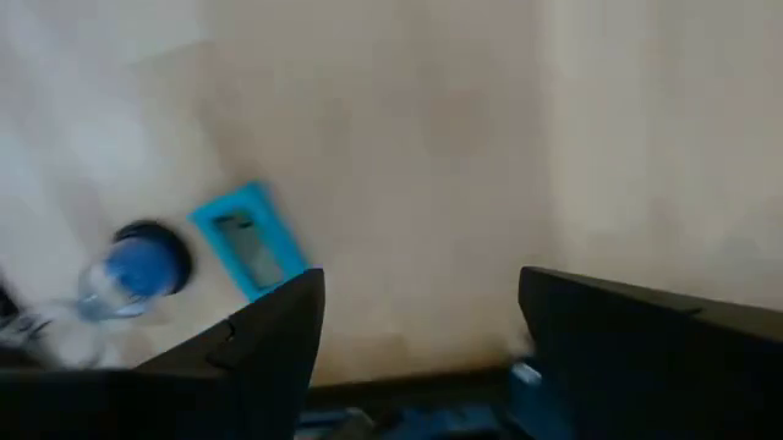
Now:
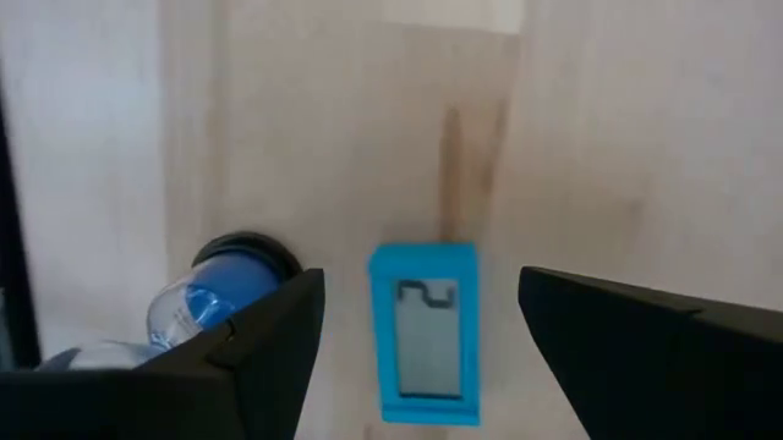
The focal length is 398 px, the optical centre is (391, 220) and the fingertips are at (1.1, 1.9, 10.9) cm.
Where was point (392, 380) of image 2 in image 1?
[246, 280]
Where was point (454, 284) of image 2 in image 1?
[248, 210]
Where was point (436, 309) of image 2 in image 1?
[245, 228]
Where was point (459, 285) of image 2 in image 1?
[253, 210]
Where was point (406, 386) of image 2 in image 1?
[259, 283]
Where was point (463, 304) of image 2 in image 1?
[259, 222]
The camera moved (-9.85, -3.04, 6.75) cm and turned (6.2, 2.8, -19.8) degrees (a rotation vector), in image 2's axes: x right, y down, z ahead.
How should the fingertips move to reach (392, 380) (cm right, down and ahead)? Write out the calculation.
Same point in image 1: (246, 280)
Lens distortion: small
Without the rotation = (246, 280) rotated by (-6.2, -2.8, 19.8) degrees = (202, 267)
Parallax in x = 202 - 392 = -190 px
Pixels from centre = 202 - 391 = -189 px
Depth = (focal length * move right - pixels from centre * move ahead) / parallax = (398 * (-9.85) - (-189) * 6.75) / (-190) = (-3920.3 - (-1275.75)) / (-190) = -2644.55 / (-190) = 13.9 cm
Right of the camera = (x - centre x) * depth / focal length = (392 - 391) * 13.9 / 398 = 0.0 cm
Down from the camera = (y - centre y) * depth / focal length = (380 - 220) * 13.9 / 398 = 5.6 cm
From the fingertips = (right, down, depth) - fingertips = (0.0, 5.6, 13.9) - (1.1, 1.9, 10.9) = (-1.1, 3.7, 3.0) cm
Between the fingers? no
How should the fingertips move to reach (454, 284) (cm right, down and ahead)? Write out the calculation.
Same point in image 1: (248, 210)
Lens distortion: small
Without the rotation = (248, 210) rotated by (-6.2, -2.8, 19.8) degrees = (231, 200)
Parallax in x = 231 - 454 = -223 px
Pixels from centre = 231 - 391 = -160 px
Depth = (focal length * move right - pixels from centre * move ahead) / parallax = (398 * (-9.85) - (-160) * 6.75) / (-223) = (-3920.3 - (-1080)) / (-223) = -2840.3 / (-223) = 12.7 cm
Right of the camera = (x - centre x) * depth / focal length = (454 - 391) * 12.7 / 398 = 2.0 cm
Down from the camera = (y - centre y) * depth / focal length = (284 - 220) * 12.7 / 398 = 2.0 cm
From the fingertips = (right, down, depth) - fingertips = (2.0, 2.0, 12.7) - (1.1, 1.9, 10.9) = (0.9, 0.1, 1.8) cm
Between the fingers? no
